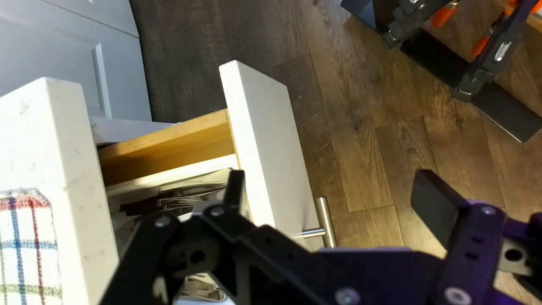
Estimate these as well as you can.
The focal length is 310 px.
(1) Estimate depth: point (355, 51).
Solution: 1038 mm
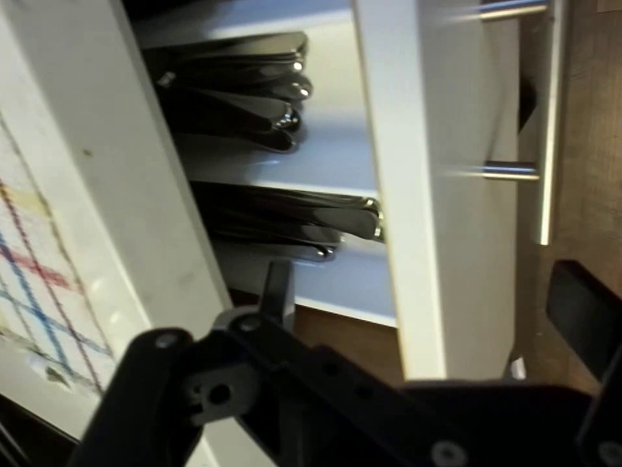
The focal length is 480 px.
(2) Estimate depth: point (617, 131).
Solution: 900 mm
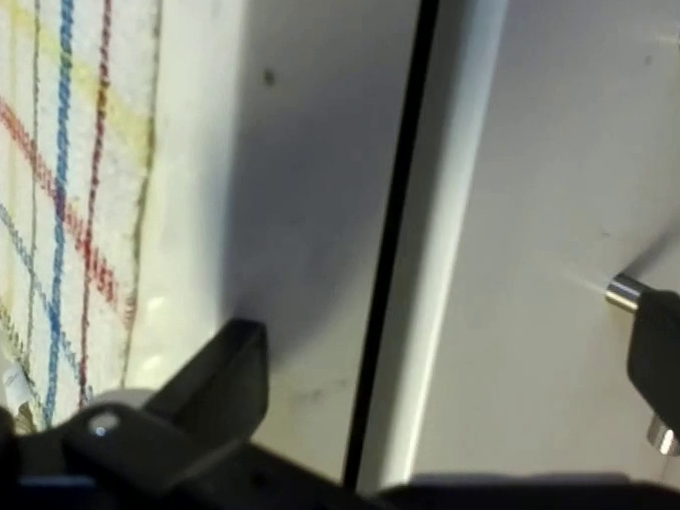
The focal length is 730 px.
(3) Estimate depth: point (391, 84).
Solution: 145 mm
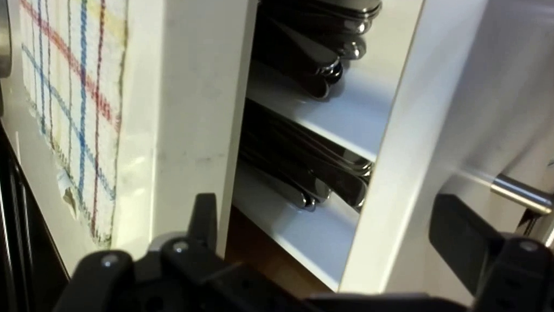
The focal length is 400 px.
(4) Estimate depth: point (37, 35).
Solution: 314 mm
